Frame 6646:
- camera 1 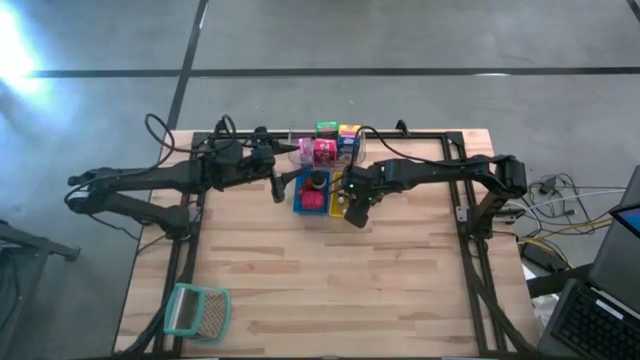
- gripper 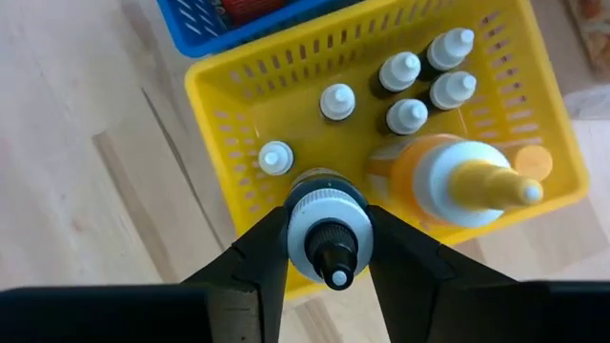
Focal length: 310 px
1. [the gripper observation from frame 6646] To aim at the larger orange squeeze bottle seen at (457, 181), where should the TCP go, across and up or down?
Right: 1.4 inches; up: 0.8 inches
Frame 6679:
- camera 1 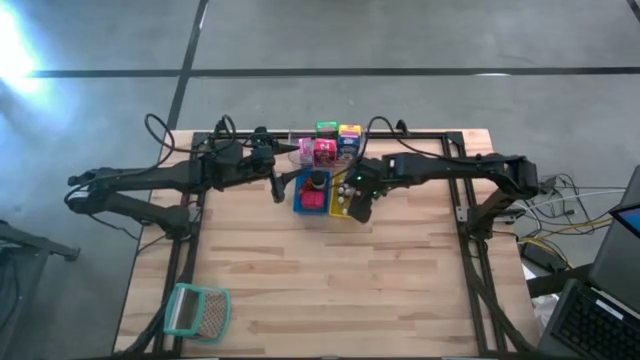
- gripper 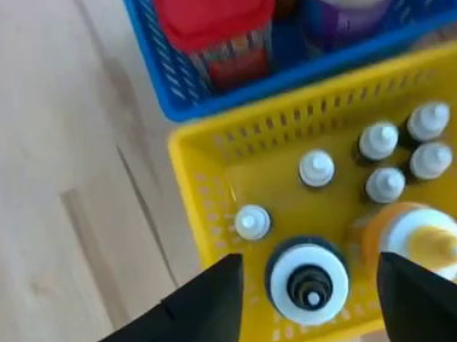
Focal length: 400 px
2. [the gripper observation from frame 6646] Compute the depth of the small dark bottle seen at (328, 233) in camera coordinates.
~3.4 inches
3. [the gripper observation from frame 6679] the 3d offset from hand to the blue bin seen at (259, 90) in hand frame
Left: 0.8 inches; up: 1.7 inches; forward: 3.6 inches
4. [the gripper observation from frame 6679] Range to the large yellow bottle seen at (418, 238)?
~5.1 inches
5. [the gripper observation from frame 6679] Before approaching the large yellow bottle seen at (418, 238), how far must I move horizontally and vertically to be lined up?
Right: 1.4 inches; up: 0.0 inches
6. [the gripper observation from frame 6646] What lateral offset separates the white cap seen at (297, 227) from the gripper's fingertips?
Left: 0.5 inches
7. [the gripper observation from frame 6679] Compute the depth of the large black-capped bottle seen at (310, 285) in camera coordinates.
~5.2 inches
